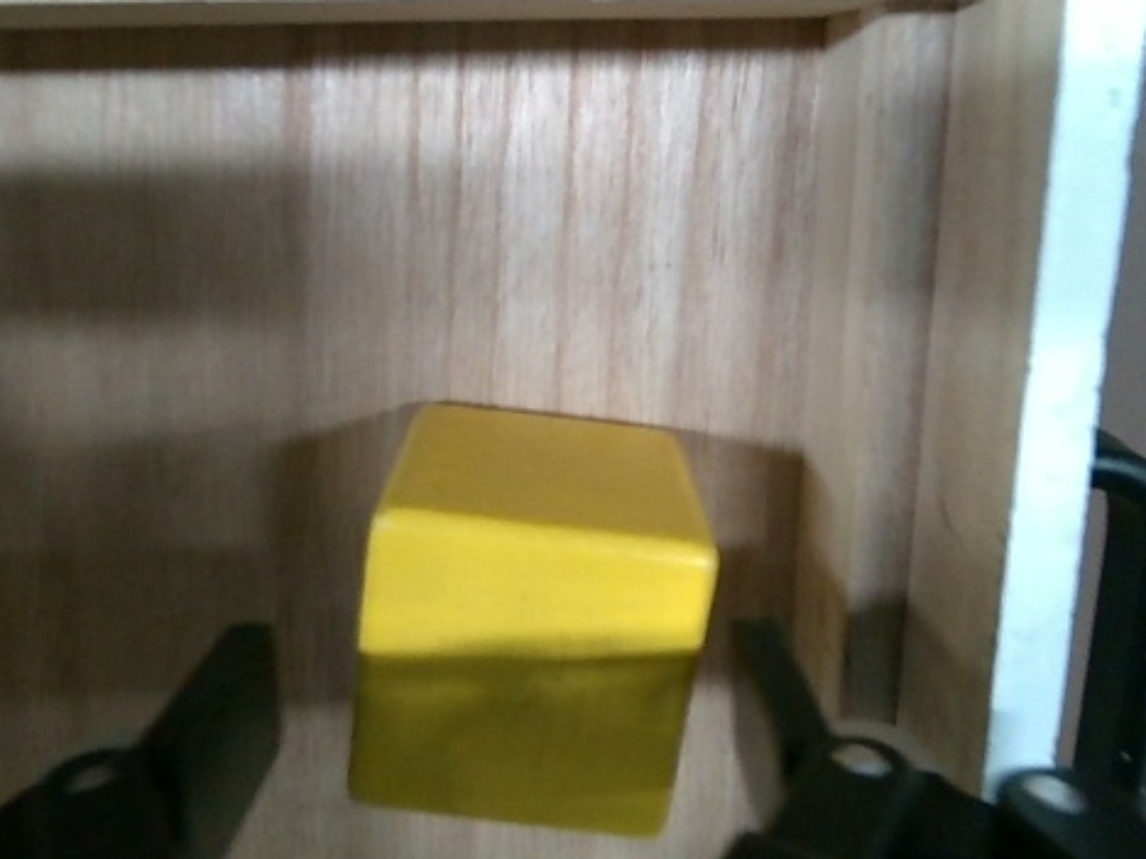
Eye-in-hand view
Taking depth into account, the block at (532,615) and the open drawer at (515,231) are 0.07 meters apart.
From the image, the width of the block is estimated at 0.05 meters.
